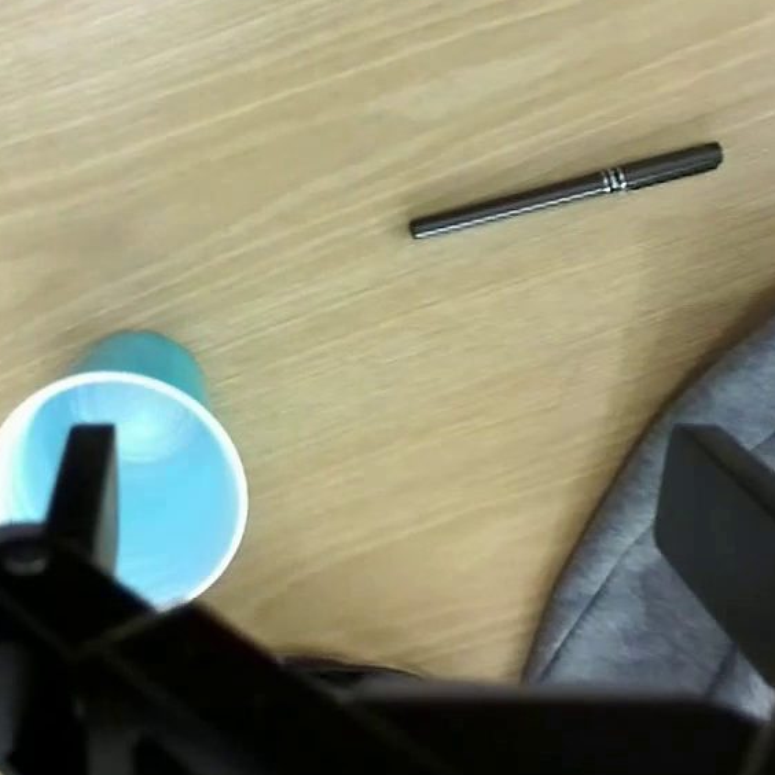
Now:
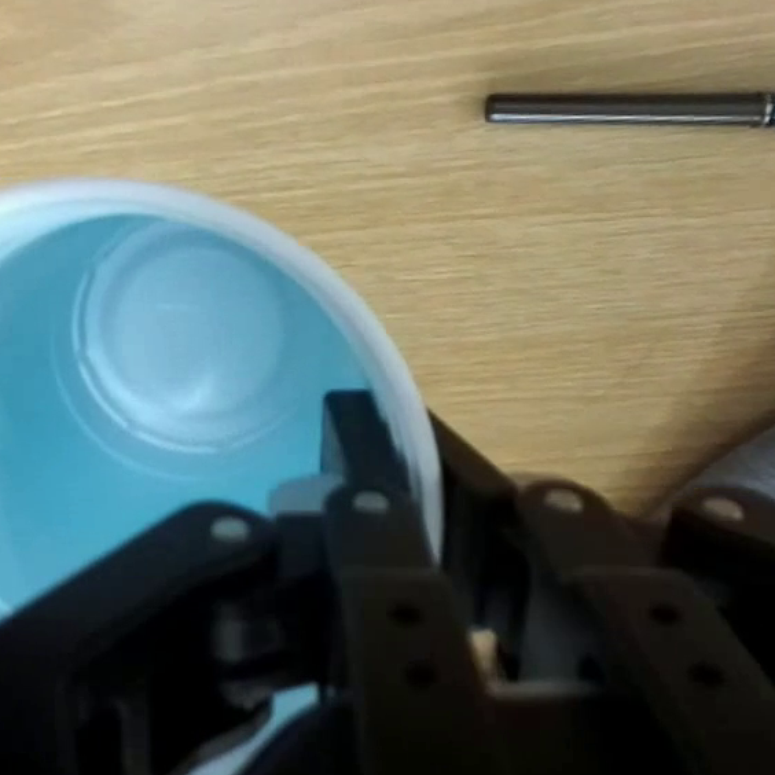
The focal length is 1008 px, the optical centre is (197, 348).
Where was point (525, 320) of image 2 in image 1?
[482, 367]
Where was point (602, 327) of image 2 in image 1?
[538, 358]
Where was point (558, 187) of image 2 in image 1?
[477, 269]
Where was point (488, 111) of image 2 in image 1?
[412, 232]
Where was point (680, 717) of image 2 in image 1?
on the gripper
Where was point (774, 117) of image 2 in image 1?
[611, 186]
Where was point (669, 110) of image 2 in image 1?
[539, 200]
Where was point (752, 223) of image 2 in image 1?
[621, 258]
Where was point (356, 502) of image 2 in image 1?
on the gripper
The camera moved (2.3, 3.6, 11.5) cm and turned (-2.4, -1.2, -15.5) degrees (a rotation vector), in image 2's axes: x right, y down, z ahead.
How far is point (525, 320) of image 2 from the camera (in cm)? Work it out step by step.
Match in image 1: (482, 367)
Lens distortion: small
With the camera's turn undone = (482, 367) rotated by (2.4, 1.2, 15.5) degrees = (494, 404)
Parallax in y = 404 - 320 = 84 px
Pixels from centre = 404 - 348 = 56 px
Depth = (focal length × move down - pixels from centre × move ahead) / parallax = (1008 × 3.6 - 56 × 11.5) / 84 = (3628.8 - 644) / 84 = 2984.8 / 84 = 35.5 cm
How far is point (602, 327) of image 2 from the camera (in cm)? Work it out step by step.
Match in image 1: (538, 358)
Lens distortion: small
With the camera's turn undone = (538, 358) rotated by (2.4, 1.2, 15.5) degrees = (551, 410)
Parallax in y = 410 - 327 = 83 px
Pixels from centre = 410 - 348 = 62 px
Depth = (focal length × move down - pixels from centre × move ahead) / parallax = (1008 × 3.6 - 62 × 11.5) / 83 = (3628.8 - 713) / 83 = 2915.8 / 83 = 35.1 cm
